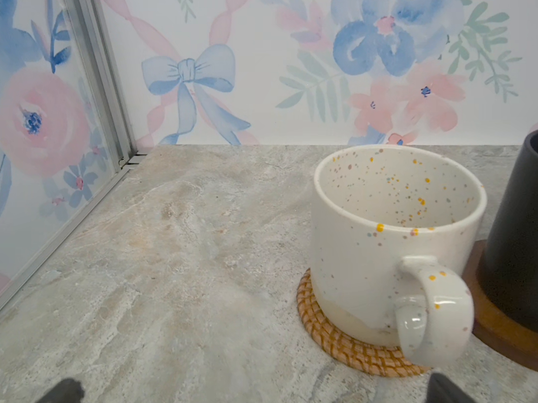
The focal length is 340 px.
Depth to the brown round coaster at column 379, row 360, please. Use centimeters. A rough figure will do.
21 centimeters
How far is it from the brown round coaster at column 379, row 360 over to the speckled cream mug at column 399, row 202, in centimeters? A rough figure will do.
10 centimeters
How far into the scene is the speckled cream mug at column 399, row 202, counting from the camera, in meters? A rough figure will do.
0.23 meters
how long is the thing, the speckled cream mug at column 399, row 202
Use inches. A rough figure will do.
5 inches
